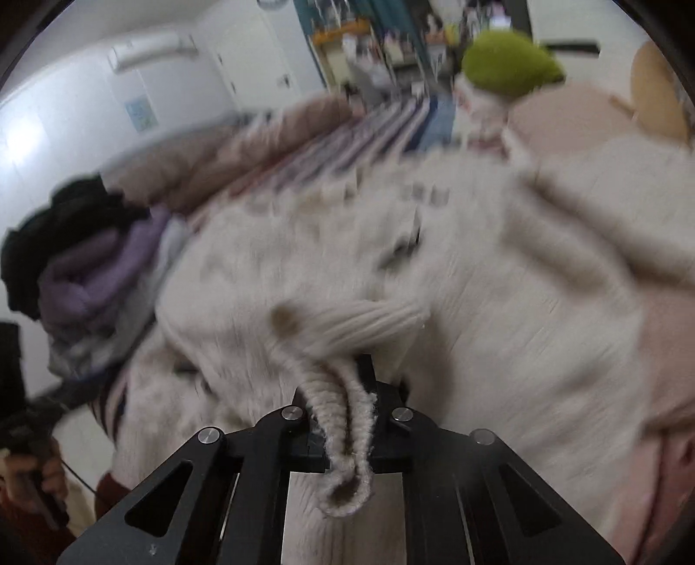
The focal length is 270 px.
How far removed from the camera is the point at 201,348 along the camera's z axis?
6.27 inches

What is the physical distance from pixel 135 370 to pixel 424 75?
3.017 meters

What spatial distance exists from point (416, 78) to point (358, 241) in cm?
284.5

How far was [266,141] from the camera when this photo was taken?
0.734 m

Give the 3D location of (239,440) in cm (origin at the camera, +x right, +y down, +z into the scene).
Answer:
(-3.2, 4.5, 6.9)

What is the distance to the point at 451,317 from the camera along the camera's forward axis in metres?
0.141

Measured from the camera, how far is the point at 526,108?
0.335 m

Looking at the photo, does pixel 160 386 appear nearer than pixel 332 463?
No

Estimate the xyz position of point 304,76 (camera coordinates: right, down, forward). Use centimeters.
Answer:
(-43.9, -257.9, 235.6)

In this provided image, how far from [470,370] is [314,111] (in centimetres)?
96.0

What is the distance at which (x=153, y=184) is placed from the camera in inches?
21.60

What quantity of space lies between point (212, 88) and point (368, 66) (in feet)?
8.164

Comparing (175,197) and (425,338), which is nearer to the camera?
(425,338)

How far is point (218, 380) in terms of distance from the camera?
0.151 metres

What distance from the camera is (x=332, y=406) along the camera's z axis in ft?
0.287

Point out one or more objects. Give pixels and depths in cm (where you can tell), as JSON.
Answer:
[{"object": "purple garment", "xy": [100, 278]}, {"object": "sweater", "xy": [435, 304], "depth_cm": 14.6}]

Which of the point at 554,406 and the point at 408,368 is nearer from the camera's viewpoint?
the point at 554,406

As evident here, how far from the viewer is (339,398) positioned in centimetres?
9.2
